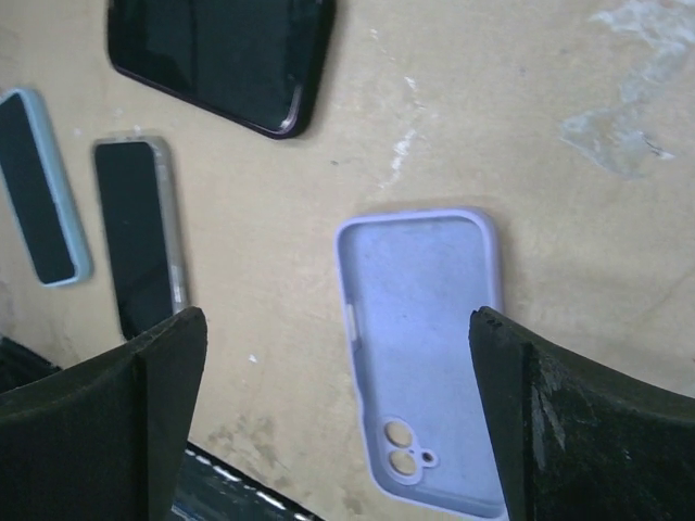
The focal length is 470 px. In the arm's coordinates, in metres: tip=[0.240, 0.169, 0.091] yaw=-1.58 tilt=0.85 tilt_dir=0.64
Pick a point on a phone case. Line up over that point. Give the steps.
Phone case: pixel (419, 259)
Spot straight below the gripper: (437, 266)
Offset right in the picture: about -0.008 m
Offset up in the picture: about 0.002 m
Picture right, in the arm's axes = (cos(yaw), sin(yaw)) = (cos(-1.58), sin(-1.58)) = (-0.009, -1.000)
Picture up, in the arm's axes = (-sin(yaw), cos(yaw)) = (1.000, -0.009)
Move = offset right * picture right + offset up * picture up = -0.008 * (-0.009, -1.000) + 0.002 * (1.000, -0.009) = (0.002, 0.008) m
Goal = tip + move = (0.240, 0.169) + (0.002, 0.008) = (0.242, 0.177) m
Length of the move = sqrt(0.002^2 + 0.008^2) = 0.008 m
Lined up already (within 0.02 m)? 0.008 < 0.02, so yes
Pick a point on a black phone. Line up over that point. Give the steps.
Black phone: pixel (230, 53)
Spot straight below the gripper: (437, 266)
Offset right in the picture: about -0.107 m
Offset up in the picture: about 0.097 m
Picture right, in the arm's axes = (cos(yaw), sin(yaw)) = (cos(-1.58), sin(-1.58)) = (-0.009, -1.000)
Picture up, in the arm's axes = (-sin(yaw), cos(yaw)) = (1.000, -0.009)
Move = offset right * picture right + offset up * picture up = -0.107 * (-0.009, -1.000) + 0.097 * (1.000, -0.009) = (0.098, 0.106) m
Goal = tip + move = (0.240, 0.169) + (0.098, 0.106) = (0.338, 0.275) m
Length of the move = sqrt(0.098^2 + 0.106^2) = 0.144 m
Lined up already (within 0.02 m)? 0.144 >= 0.02, so no
